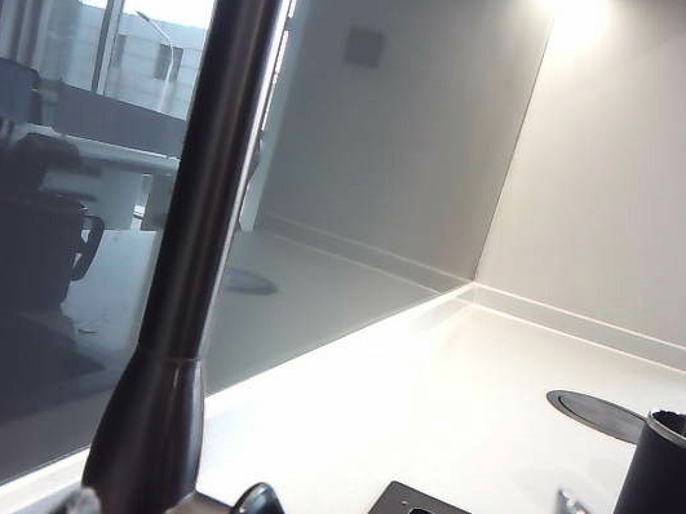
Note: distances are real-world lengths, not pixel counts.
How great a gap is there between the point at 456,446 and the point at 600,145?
94.1 centimetres

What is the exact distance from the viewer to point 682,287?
4.004ft

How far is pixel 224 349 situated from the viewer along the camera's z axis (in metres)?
0.439

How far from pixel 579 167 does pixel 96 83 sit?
1.212 meters

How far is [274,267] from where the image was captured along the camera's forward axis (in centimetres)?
47.6

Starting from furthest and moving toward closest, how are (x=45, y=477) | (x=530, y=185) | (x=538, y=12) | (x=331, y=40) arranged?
(x=530, y=185) > (x=538, y=12) > (x=331, y=40) > (x=45, y=477)

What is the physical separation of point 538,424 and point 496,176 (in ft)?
2.192

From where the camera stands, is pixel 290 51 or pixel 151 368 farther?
pixel 290 51

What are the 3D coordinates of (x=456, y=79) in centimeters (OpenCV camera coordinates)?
(15.2, -23.8, 78.7)

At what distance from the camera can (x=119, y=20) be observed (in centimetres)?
26.2

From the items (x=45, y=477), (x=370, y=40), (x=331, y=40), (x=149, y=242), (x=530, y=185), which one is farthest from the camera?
(x=530, y=185)

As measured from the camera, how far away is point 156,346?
0.211m

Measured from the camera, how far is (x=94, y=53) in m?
0.256

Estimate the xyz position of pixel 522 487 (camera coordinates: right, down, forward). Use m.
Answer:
(0.161, 0.208, 0.514)

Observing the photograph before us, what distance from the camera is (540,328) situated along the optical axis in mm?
1304

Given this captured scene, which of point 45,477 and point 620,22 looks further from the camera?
point 620,22

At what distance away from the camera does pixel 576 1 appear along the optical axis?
127.5 cm

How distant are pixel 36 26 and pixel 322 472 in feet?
1.170

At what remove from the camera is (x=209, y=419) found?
399mm

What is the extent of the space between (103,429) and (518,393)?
67.0 centimetres

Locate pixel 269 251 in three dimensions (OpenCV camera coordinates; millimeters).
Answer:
(-57, -4, 458)

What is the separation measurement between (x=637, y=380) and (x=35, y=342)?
103.8 cm

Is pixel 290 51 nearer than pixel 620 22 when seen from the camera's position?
Yes
